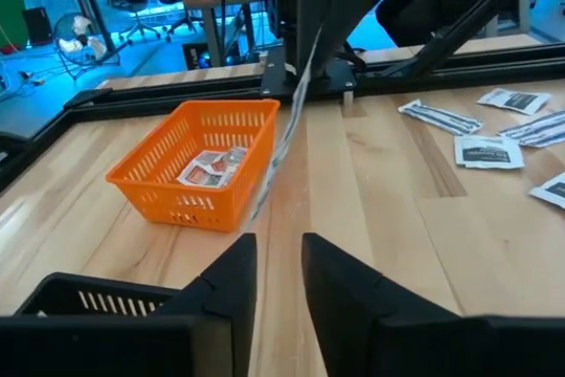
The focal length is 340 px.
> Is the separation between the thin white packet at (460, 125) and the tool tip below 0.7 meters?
yes
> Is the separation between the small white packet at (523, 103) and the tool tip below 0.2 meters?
no
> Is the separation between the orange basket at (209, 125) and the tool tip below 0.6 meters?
yes
